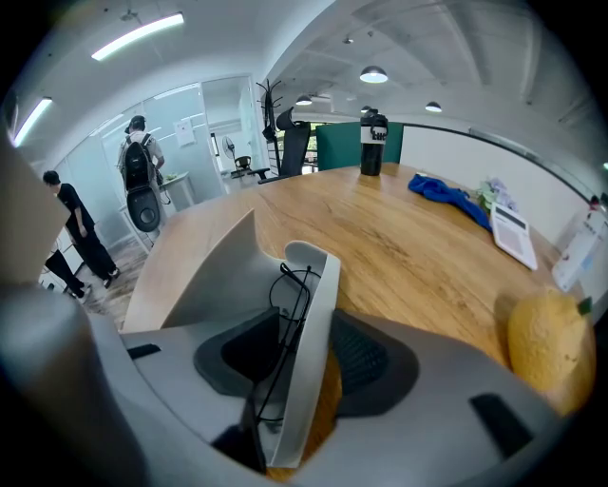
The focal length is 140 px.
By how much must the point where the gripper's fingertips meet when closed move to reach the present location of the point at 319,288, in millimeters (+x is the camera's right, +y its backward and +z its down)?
(17, -15, -11)

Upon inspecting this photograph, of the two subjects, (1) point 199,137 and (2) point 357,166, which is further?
(1) point 199,137

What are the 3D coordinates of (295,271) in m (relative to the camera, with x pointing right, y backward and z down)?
(-0.012, -0.146, 0.032)

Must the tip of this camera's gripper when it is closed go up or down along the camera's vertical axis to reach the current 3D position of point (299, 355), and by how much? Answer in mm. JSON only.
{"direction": "down", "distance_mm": 18}

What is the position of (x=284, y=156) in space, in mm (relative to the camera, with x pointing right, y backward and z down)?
(-223, -1251, -806)

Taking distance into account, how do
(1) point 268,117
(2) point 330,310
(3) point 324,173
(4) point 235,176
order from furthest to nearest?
(4) point 235,176 > (1) point 268,117 > (3) point 324,173 > (2) point 330,310

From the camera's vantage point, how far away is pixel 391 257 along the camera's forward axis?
6.01 inches

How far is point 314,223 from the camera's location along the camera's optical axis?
0.221 meters

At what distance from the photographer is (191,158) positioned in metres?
1.911

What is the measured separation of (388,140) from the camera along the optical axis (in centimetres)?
61.3

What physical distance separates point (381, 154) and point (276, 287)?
47.5cm

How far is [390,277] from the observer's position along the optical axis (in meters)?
0.132

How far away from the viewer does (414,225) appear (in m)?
0.197

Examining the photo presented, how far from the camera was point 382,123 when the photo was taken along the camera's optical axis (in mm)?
310

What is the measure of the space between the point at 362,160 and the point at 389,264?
0.410m

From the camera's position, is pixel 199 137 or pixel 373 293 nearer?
pixel 373 293

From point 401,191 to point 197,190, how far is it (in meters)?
3.147

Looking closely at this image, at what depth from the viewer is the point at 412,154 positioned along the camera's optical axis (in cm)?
53.7

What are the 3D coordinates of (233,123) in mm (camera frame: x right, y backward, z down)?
(-2153, -3169, -3389)

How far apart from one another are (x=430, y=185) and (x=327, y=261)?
345 millimetres

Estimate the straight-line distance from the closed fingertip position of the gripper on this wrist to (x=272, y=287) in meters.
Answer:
0.039

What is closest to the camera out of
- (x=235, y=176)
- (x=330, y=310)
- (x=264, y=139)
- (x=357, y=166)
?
(x=330, y=310)

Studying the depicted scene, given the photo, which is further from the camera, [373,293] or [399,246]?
[399,246]

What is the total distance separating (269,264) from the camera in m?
0.148

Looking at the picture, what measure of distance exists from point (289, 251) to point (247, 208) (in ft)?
0.622

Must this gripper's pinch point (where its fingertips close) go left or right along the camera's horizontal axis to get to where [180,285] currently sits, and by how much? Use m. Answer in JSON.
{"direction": "left", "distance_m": 0.149}

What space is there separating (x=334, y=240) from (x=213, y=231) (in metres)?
0.207
